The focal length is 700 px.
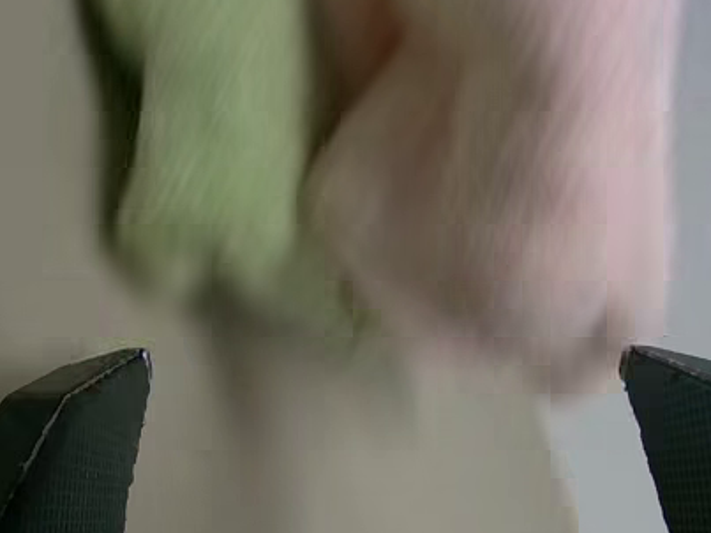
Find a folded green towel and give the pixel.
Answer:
[202, 113]

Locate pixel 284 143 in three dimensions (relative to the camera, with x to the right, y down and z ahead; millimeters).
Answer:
(-12, -20, 118)

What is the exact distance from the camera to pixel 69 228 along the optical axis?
105 millimetres

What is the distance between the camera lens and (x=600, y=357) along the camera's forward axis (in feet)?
0.336

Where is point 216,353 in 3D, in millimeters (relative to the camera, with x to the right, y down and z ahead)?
(-27, 17, 136)

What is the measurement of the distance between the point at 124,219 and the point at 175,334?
23mm

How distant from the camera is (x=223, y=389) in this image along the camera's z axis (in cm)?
13.5

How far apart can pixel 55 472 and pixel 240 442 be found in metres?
0.072

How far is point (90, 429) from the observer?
0.253ft

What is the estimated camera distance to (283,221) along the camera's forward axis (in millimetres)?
121

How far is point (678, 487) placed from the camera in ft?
0.290

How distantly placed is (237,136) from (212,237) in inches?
0.67

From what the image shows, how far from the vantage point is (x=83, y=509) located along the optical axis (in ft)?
0.243

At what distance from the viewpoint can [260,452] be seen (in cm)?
14.4
